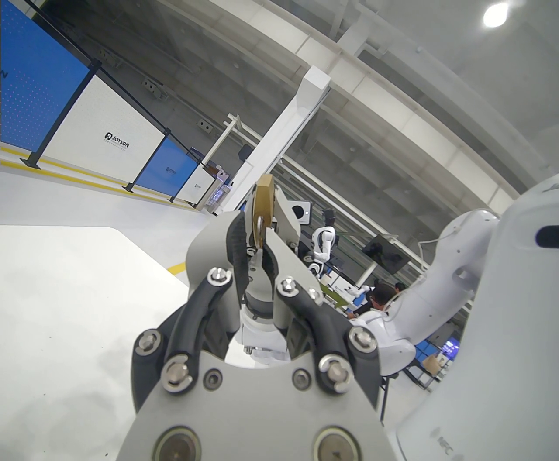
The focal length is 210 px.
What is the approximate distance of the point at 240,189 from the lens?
22.054 feet

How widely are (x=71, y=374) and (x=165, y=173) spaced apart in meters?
4.122

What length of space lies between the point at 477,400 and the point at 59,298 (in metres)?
0.572

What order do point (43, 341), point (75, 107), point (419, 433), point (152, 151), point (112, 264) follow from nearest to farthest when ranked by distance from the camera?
1. point (419, 433)
2. point (43, 341)
3. point (112, 264)
4. point (75, 107)
5. point (152, 151)

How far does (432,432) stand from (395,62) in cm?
900.5

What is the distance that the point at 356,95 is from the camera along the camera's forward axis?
19.452 feet

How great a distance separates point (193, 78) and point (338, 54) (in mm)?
5817

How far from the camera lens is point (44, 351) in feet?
0.818

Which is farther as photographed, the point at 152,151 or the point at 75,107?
the point at 152,151

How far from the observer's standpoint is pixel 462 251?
1.186 ft

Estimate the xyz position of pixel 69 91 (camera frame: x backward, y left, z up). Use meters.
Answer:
(-1.677, 1.720, 1.249)

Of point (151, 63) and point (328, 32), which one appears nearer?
point (328, 32)

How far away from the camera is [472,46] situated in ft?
14.767

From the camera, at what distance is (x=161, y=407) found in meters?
0.063

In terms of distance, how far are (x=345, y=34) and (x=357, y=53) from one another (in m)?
0.650

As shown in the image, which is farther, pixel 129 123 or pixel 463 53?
pixel 463 53

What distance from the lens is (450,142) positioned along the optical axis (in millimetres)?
5927

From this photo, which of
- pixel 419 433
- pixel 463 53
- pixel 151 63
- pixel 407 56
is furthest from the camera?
pixel 151 63

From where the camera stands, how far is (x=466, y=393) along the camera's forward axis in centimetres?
18.7

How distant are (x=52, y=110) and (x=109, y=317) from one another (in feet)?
7.785

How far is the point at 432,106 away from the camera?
21.224 ft

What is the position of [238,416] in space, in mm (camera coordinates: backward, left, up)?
(-62, 8, -57)

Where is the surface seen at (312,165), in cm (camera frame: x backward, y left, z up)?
(-871.2, -203.8, 282.0)
